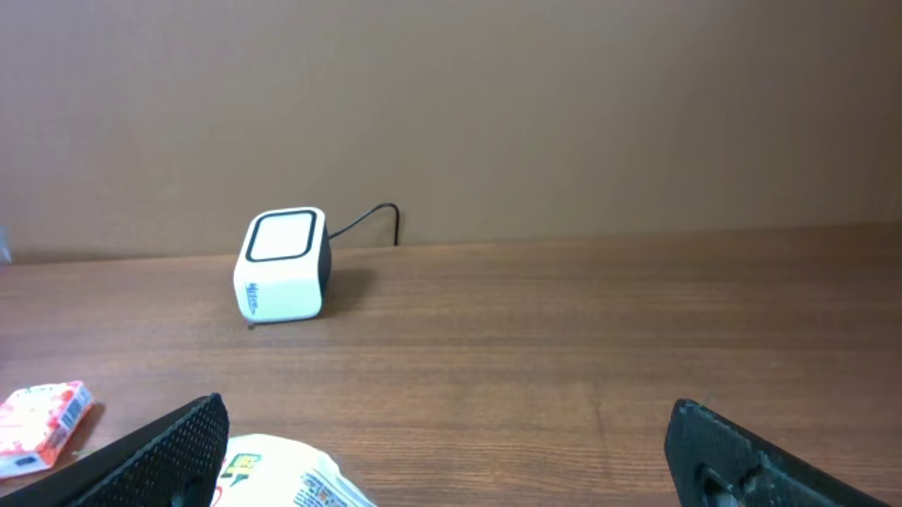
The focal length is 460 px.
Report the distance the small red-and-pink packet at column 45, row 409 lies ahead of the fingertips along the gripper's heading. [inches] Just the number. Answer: 7.8
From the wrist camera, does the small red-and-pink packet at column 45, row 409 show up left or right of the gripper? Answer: left
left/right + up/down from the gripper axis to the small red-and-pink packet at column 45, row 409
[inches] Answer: left by 12.5, down by 7.4
